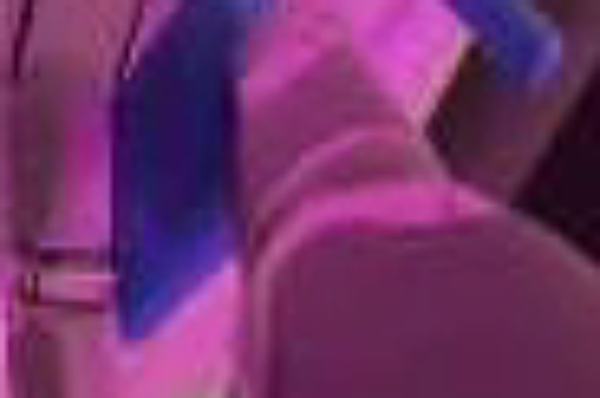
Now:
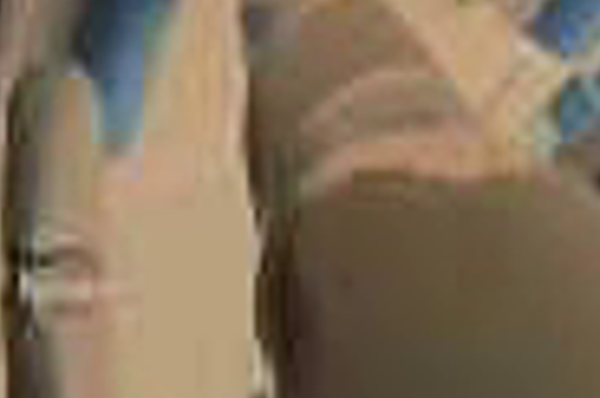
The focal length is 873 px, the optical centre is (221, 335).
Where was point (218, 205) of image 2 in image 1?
out of view
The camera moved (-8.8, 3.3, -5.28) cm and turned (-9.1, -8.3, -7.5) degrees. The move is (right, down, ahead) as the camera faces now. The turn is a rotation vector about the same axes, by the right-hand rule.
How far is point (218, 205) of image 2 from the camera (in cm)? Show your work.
In image 1: out of view, so can't triangulate
Depth ≈ 23.5 cm
